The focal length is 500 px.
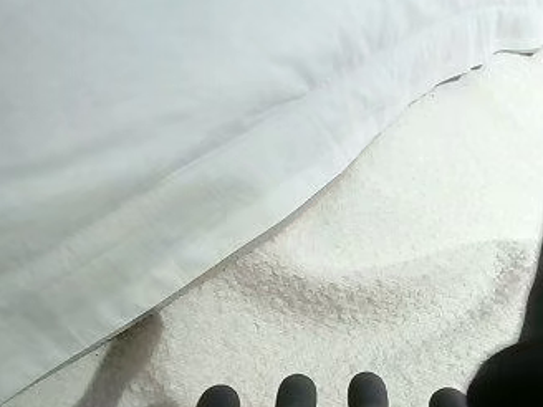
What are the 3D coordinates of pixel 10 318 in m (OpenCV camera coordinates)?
(-0.113, 0.051, 0.230)

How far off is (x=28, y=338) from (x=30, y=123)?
9.6 cm

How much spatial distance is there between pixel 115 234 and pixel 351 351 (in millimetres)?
125

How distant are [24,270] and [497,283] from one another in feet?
0.765

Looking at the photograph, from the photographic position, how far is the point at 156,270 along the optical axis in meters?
0.234

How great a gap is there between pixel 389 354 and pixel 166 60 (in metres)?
0.184

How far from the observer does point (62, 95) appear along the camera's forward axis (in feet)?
0.831

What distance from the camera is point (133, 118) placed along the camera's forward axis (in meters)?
0.254

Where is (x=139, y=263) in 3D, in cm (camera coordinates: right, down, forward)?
(-5.9, 2.8, 23.4)

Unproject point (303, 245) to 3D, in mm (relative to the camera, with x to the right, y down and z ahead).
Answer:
(16, 22, 254)

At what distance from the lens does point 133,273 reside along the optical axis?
0.233 meters

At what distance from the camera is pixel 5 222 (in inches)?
9.28

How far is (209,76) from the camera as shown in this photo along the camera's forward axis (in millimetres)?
269

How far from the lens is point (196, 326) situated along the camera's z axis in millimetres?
232

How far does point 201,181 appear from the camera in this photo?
0.250 meters

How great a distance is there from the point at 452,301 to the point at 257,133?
0.135 meters

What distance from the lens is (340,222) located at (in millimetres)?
264

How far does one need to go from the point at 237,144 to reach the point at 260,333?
9.4 cm
